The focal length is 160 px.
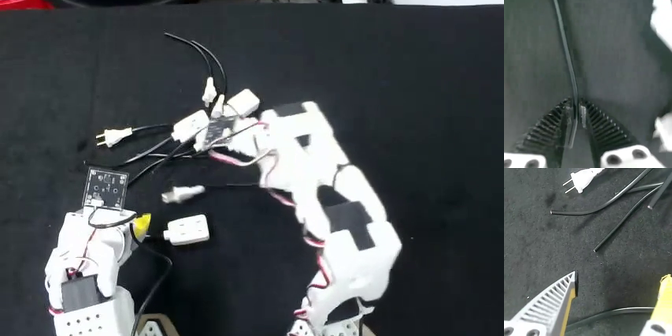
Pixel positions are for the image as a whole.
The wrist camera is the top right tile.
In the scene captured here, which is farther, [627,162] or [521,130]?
[521,130]

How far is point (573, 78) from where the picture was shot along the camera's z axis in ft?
0.452

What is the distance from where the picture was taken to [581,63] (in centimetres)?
13.4

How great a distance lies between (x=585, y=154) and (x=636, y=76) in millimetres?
98

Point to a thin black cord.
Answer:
(566, 51)

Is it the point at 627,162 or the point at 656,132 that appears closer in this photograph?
the point at 627,162

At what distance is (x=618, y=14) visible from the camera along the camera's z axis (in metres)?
0.116

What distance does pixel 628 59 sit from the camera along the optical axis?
0.127 m

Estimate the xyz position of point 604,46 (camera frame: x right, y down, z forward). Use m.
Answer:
(0.013, -0.030, 0.127)

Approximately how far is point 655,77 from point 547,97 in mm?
94

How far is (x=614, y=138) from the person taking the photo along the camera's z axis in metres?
0.091

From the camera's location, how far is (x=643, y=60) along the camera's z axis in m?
0.125

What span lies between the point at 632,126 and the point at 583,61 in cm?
7.8

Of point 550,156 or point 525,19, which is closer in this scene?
point 550,156

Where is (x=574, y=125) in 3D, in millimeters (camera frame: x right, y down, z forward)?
(-12, 37, 147)

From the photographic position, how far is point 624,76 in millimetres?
134

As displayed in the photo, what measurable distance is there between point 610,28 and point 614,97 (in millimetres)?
58

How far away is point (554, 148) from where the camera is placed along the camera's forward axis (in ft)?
0.288
